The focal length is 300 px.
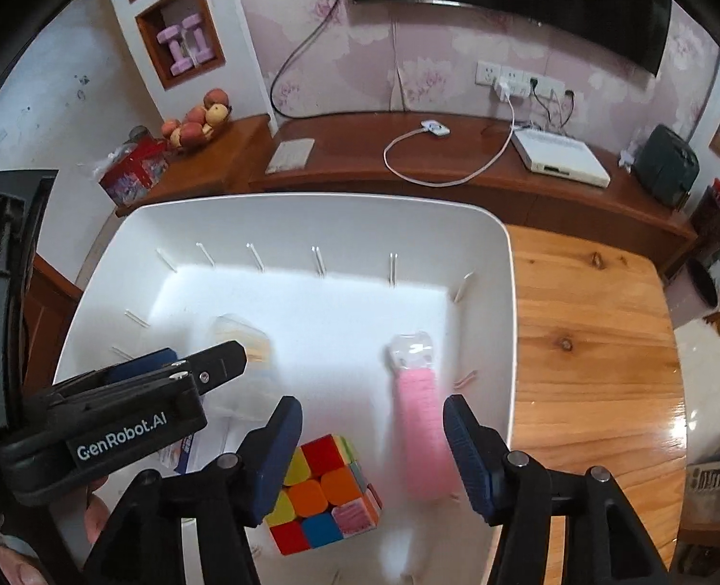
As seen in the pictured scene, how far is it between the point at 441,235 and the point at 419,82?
952 mm

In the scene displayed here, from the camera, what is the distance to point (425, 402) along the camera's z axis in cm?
16.4

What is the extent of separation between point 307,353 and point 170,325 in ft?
0.480

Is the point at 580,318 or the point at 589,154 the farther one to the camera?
the point at 589,154

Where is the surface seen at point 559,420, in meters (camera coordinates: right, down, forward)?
(0.145, 0.090, 0.165)

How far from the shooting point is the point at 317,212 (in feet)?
0.614

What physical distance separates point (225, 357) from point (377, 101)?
107.1cm

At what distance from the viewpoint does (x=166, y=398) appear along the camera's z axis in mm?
73

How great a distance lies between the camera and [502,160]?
74.4 cm

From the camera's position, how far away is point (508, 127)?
85.0 cm

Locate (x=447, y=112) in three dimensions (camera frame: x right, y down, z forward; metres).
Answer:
(0.306, -0.667, 0.907)

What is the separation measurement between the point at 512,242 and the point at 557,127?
102.4 cm

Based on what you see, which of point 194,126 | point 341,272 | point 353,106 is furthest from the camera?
point 353,106

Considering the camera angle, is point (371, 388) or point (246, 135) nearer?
point (371, 388)

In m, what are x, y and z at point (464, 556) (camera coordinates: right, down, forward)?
(0.046, 0.118, 0.087)

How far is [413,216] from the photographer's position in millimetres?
174

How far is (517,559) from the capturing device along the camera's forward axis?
0.102 ft

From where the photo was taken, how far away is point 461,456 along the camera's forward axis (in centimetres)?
7.8

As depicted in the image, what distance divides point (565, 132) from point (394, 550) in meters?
1.304

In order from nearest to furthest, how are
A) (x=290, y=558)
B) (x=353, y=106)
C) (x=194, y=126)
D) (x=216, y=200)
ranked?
(x=290, y=558), (x=216, y=200), (x=194, y=126), (x=353, y=106)

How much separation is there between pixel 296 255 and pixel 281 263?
0.066 feet

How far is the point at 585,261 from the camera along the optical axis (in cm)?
23.0

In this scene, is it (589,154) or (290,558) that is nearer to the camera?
(290,558)
